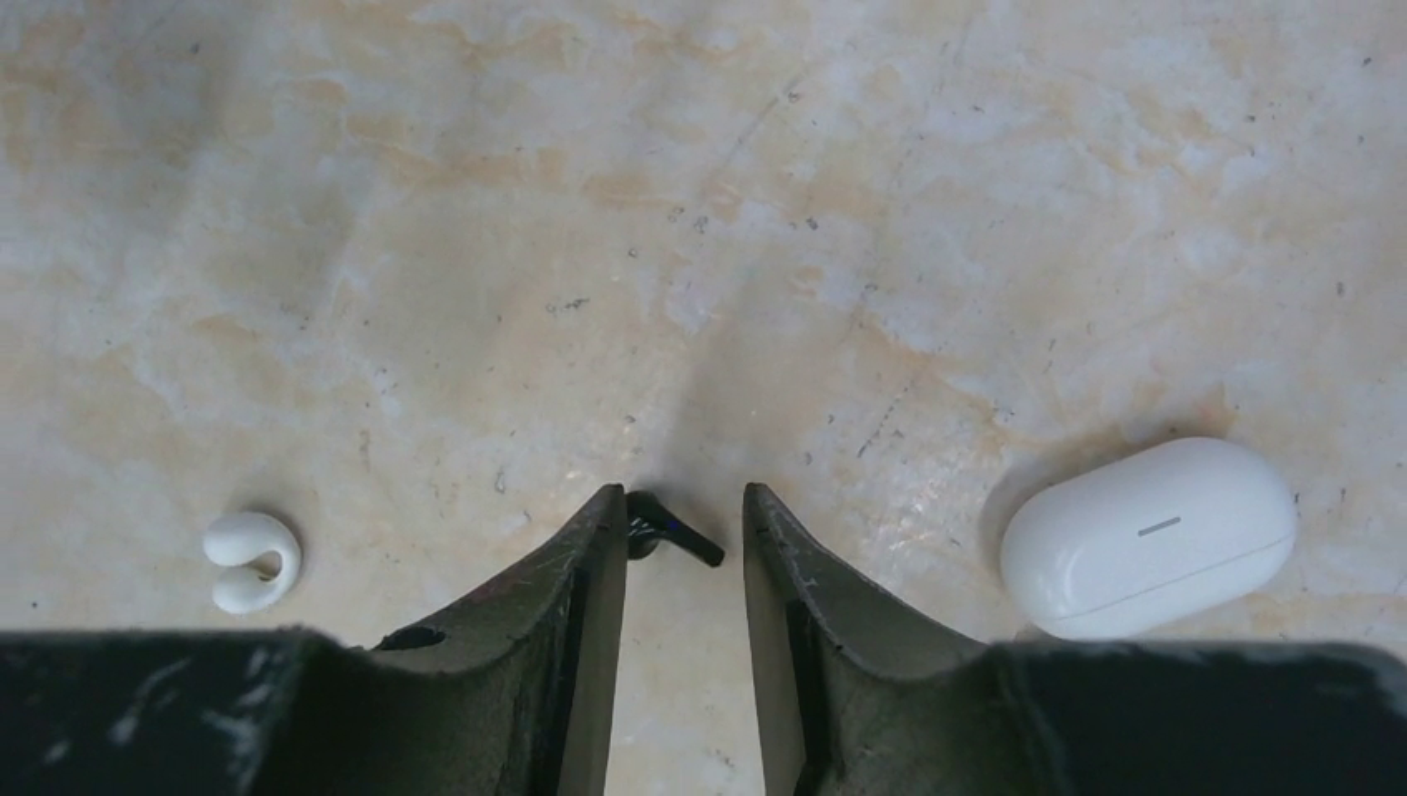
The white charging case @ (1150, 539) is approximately 3.8 centimeters in width.
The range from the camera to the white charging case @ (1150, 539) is 16.3 centimeters.
